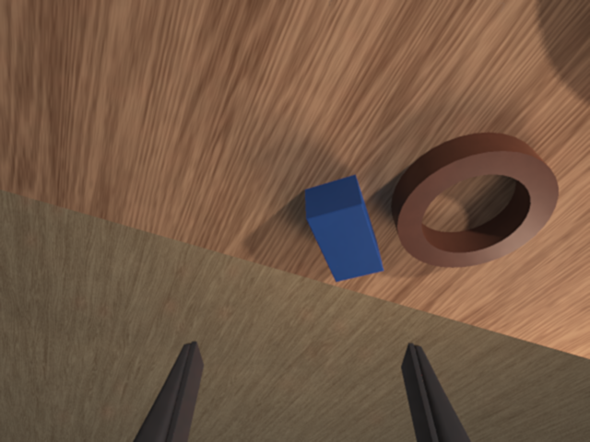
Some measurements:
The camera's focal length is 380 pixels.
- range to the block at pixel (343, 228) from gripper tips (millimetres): 146
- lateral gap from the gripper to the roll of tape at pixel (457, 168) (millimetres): 102 to the right
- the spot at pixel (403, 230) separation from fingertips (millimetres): 178
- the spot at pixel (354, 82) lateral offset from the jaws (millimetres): 32 to the right
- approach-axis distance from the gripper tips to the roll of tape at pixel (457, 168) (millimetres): 143
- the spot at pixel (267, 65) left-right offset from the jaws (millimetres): 21 to the left
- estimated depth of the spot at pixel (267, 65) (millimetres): 228
